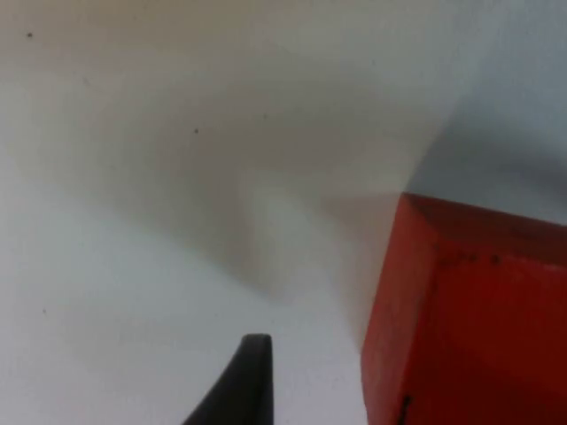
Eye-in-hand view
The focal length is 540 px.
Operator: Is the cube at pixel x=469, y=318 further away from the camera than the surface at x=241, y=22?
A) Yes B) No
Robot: B
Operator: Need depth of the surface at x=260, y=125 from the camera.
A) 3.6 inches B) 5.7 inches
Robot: B
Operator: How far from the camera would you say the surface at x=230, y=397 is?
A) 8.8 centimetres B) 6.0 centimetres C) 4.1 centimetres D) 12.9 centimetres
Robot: A
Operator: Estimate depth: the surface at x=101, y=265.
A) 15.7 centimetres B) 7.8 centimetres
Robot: A
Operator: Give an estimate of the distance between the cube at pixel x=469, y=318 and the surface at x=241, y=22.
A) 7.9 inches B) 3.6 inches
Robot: B
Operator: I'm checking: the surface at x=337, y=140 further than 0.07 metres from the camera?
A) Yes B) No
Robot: A
